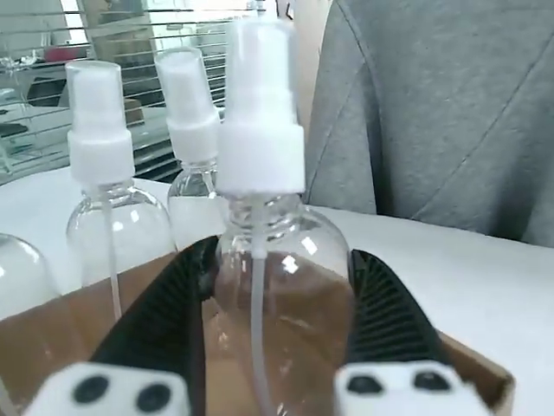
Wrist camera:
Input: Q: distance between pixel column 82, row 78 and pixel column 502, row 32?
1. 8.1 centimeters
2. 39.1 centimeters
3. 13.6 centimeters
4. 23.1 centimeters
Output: 4
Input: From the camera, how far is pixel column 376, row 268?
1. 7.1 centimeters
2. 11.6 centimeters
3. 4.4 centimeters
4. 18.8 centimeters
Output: 2
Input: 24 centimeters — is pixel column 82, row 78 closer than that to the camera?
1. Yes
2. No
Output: 1
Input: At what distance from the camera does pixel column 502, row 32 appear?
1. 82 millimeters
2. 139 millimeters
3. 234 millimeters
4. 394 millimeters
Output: 3
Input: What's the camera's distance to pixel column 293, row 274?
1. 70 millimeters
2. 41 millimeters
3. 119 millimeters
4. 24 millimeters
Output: 3
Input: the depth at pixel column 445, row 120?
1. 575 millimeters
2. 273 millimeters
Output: 2
